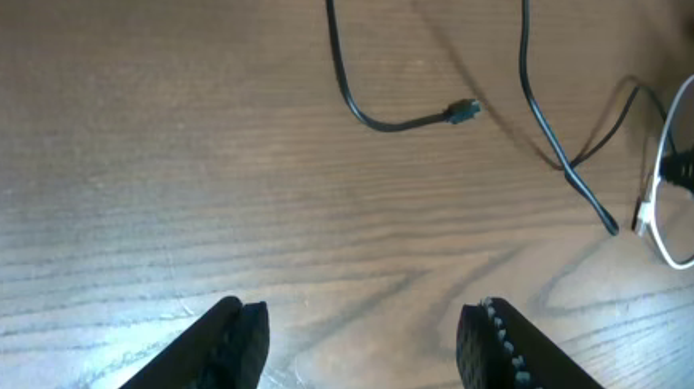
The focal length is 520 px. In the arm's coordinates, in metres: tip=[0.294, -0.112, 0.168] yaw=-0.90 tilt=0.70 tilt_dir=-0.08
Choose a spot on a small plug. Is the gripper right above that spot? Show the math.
Small plug: pixel (461, 110)
Where the gripper would land: (179, 222)
Gap right in the image ≈ 0.169 m
Gap up in the image ≈ 0.064 m
Image right, in the arm's axes = (cos(yaw), sin(yaw)) = (cos(-0.90), sin(-0.90)) = (0.622, -0.783)
Image up, in the arm's axes = (-sin(yaw), cos(yaw)) = (0.783, 0.622)
Move = gap right · image right + gap up · image up = 0.169 · (0.622, -0.783) + 0.064 · (0.783, 0.622) = (0.155, -0.093) m
Goal = tip + move = (0.294, -0.112) + (0.155, -0.093) = (0.449, -0.205) m
Distance to move = √(0.155² + (-0.093)²) = 0.181 m
Lined up (within 0.02 m)? 0.181 ≥ 0.02, so no
